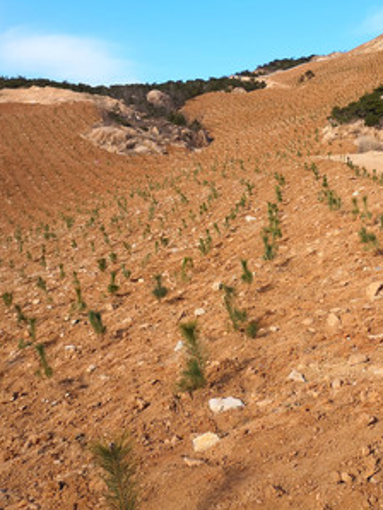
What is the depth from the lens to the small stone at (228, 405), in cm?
409.8
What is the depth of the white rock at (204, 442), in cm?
363.3
